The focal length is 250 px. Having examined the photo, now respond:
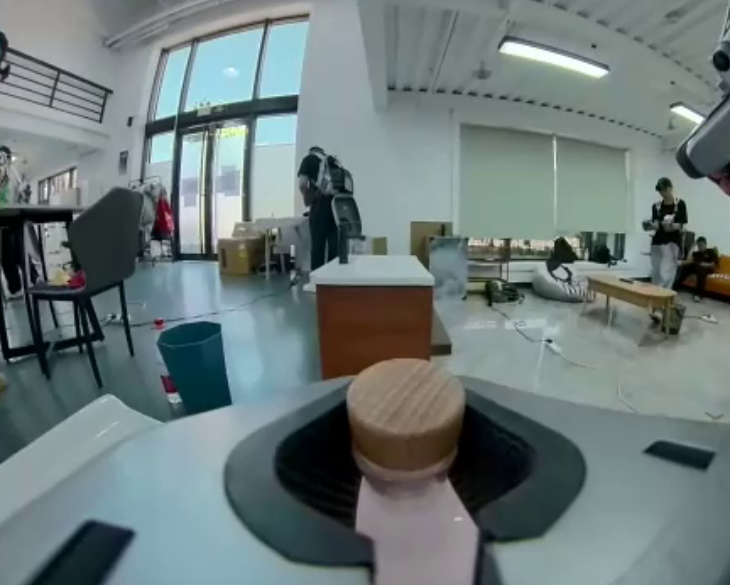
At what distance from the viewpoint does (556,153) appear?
3003 mm

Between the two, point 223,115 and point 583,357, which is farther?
point 223,115

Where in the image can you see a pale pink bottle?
(416, 550)

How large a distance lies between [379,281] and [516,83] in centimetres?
355.2

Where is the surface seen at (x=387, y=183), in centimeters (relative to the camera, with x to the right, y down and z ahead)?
(29.5, -153.5, 336.1)

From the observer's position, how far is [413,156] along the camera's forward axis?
3.22 m

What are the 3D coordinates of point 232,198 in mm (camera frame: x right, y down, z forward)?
(-2323, -1530, 4035)

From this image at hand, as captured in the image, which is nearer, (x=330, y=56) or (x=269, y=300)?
(x=269, y=300)

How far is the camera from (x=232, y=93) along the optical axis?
349.6cm

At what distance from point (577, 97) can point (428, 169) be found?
2549mm

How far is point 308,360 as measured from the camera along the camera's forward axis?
1386 millimetres

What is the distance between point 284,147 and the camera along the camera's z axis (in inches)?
145.70

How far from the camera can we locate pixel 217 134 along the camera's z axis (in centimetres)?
375.6

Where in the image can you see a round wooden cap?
(404, 415)

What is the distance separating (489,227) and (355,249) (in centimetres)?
204.1

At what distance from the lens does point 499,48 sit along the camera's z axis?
1.37m

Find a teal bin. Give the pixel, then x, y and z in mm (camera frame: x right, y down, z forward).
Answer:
[190,366], at (-571, 251, 776)

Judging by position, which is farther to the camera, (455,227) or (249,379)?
(455,227)

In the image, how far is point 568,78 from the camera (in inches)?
72.09

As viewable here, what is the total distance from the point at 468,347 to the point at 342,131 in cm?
325.1
